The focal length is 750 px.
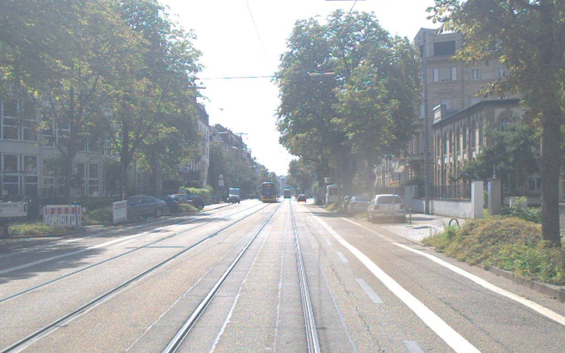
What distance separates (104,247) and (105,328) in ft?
44.0

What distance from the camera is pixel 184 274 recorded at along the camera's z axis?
14396 mm

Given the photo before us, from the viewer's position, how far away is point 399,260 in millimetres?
17063

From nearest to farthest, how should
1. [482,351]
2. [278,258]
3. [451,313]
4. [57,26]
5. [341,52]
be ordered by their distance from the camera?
[482,351], [451,313], [278,258], [57,26], [341,52]

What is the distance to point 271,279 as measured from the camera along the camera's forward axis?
1341 centimetres

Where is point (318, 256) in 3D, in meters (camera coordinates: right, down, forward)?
(0.87, 1.85, 18.09)

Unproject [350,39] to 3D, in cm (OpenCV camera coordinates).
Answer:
(571, -1098, 6356)

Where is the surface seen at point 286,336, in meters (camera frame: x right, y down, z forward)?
(0.04, 1.67, 8.15)

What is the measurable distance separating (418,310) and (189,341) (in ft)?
11.7

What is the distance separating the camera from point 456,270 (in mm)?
15351

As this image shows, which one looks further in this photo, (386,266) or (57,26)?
(57,26)

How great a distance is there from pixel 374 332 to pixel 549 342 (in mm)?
1890

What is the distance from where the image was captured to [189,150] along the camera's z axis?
226 feet

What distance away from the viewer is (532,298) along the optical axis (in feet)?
38.1

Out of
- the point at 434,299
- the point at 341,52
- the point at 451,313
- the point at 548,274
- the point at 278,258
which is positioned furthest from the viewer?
the point at 341,52

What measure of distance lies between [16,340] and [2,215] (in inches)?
560

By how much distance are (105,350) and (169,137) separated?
5036 centimetres

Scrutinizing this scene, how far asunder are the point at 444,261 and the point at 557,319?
24.4 ft

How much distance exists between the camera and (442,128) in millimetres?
73489

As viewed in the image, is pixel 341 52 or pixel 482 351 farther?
pixel 341 52

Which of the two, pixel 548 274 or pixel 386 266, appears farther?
pixel 386 266

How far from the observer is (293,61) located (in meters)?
62.2

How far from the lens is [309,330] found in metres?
8.78
